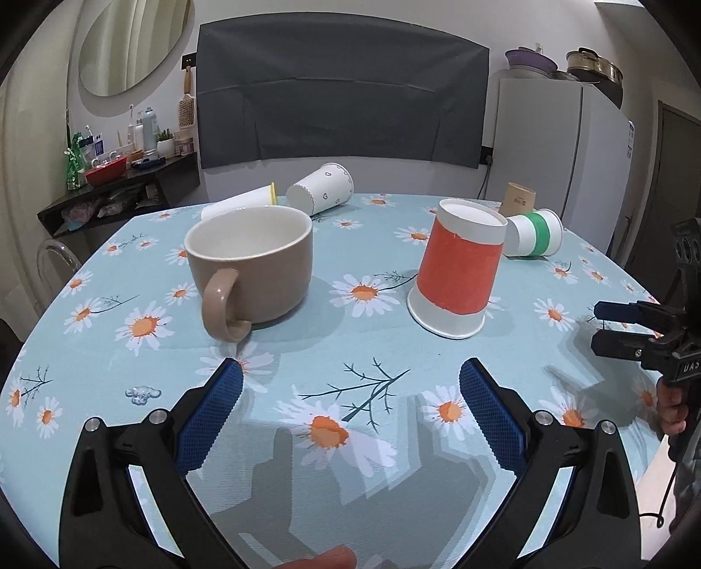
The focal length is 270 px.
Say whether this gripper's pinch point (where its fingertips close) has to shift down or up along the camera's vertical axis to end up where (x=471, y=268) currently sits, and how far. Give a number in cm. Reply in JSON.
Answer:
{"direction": "up", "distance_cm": 4.6}

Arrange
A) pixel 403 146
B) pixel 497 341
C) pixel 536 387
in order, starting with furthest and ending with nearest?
pixel 403 146, pixel 497 341, pixel 536 387

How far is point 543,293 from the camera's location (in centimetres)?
25.7

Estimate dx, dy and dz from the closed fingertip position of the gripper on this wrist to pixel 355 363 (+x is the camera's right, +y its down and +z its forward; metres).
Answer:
(0.004, 0.018, 0.045)

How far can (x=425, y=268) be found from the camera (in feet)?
0.660

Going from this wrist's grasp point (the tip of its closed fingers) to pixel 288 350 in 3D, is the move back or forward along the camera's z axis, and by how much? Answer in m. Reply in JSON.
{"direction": "forward", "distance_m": 0.051}

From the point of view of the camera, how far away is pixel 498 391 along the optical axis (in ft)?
0.265

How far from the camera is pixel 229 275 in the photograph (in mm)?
146

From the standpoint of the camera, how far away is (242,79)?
0.693 metres

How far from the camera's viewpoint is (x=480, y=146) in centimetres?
99.0

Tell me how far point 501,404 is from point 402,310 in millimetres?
152

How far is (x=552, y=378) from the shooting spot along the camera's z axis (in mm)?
159

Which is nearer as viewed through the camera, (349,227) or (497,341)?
(497,341)

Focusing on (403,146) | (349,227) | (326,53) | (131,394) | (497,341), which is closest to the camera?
(131,394)

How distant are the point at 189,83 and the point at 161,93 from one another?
0.409 ft

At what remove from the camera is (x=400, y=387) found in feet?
0.526

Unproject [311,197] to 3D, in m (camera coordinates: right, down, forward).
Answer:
(-0.053, -0.122, 0.360)

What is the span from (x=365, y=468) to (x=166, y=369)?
0.483 feet

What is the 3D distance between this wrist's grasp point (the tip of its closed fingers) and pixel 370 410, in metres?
0.044

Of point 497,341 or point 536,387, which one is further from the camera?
point 497,341

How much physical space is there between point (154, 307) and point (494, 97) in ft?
4.461

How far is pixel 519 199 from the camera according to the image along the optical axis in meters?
0.347

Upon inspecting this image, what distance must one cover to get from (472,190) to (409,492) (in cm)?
126.2

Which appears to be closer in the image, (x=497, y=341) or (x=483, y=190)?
(x=497, y=341)

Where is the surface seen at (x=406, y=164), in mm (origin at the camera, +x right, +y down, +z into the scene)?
(230, -485, 999)

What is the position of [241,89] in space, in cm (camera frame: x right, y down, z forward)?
(-38.4, -69.3, 71.8)
